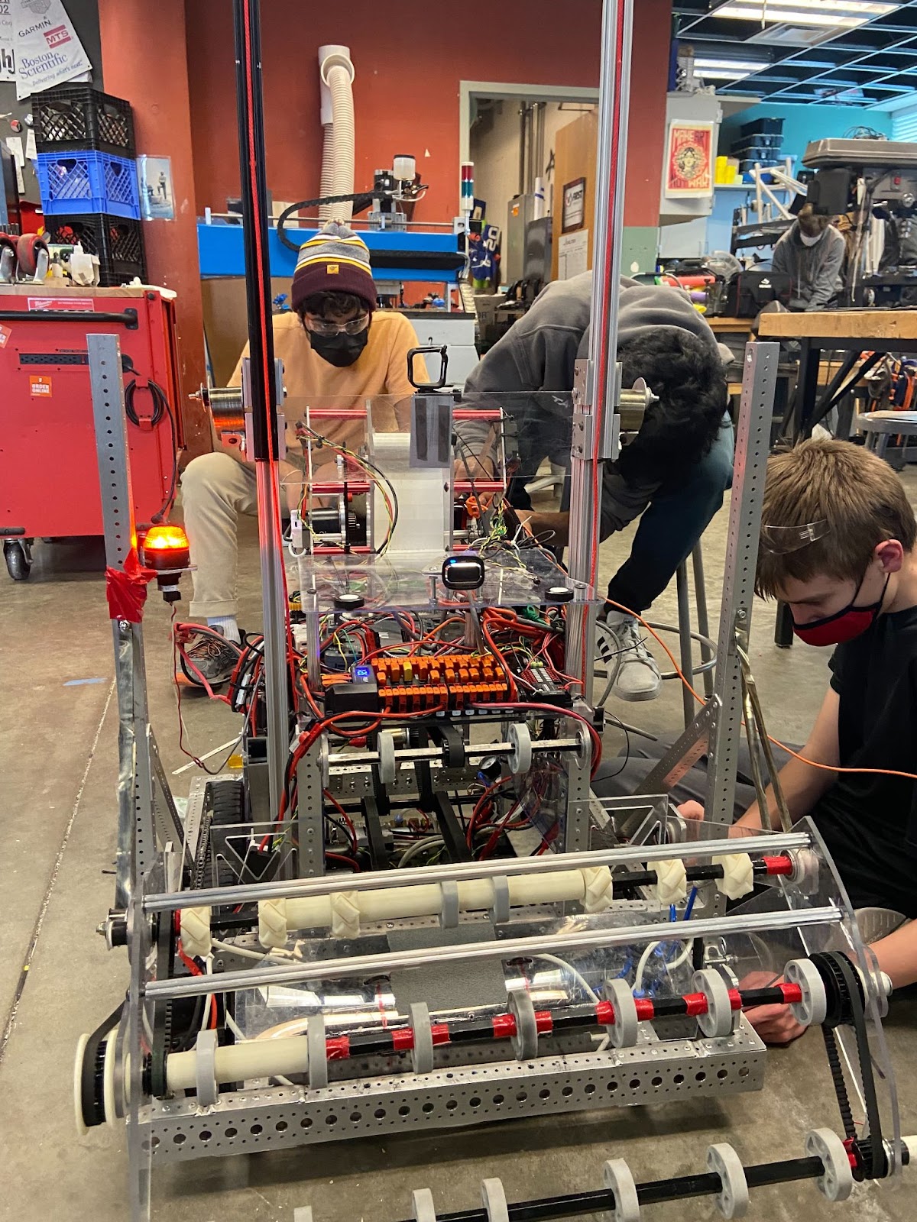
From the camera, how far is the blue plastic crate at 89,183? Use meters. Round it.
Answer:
Approx. 4.9m
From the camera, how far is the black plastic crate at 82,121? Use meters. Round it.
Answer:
Approx. 4.9m
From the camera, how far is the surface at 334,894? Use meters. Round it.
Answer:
Approx. 2.1m
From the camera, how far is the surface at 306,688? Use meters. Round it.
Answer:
Approx. 2.3m
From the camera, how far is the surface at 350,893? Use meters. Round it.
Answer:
Approx. 2.1m
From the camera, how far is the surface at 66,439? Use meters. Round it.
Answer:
Approx. 4.1m
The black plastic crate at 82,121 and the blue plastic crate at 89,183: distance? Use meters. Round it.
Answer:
Approx. 0.2m
